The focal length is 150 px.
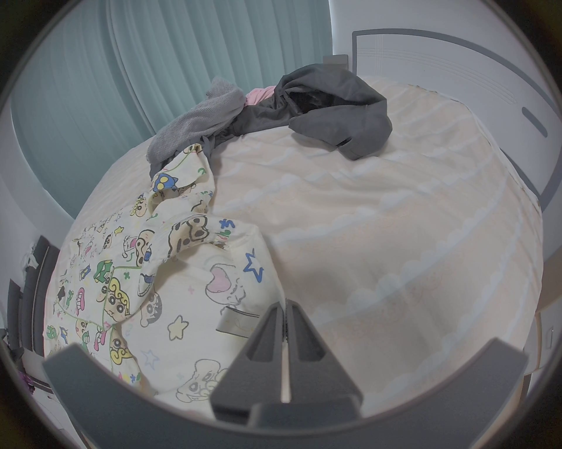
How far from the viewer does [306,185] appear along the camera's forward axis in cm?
17.9

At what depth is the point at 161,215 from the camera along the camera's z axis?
0.147 m

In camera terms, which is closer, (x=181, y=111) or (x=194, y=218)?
(x=194, y=218)

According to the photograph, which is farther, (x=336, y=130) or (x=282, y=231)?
(x=336, y=130)

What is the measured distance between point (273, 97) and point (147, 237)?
0.411 m

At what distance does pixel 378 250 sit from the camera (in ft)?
0.399

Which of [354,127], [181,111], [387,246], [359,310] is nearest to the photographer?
[359,310]

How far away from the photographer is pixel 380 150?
0.208m

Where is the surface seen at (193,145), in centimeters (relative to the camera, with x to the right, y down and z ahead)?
(-12.4, -11.2, 18.1)

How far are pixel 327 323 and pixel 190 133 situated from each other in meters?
0.324

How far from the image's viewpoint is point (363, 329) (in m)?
0.089

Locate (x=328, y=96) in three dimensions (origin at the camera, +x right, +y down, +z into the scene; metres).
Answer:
(0.093, -0.251, 0.232)

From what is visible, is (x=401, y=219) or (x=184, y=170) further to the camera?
(x=184, y=170)

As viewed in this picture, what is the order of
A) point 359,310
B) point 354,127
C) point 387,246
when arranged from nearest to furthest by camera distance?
point 359,310 → point 387,246 → point 354,127

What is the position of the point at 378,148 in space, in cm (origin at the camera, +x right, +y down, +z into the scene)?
(14.6, -11.4, 18.7)

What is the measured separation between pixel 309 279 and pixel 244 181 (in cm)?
15.5

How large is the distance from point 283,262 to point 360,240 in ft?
0.241

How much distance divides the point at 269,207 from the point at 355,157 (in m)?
0.150

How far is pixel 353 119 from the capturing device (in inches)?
6.95

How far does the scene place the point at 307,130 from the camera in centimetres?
22.2

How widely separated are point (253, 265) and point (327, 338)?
0.256 ft

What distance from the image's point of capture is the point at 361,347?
3.22 inches

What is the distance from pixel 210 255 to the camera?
12.0cm
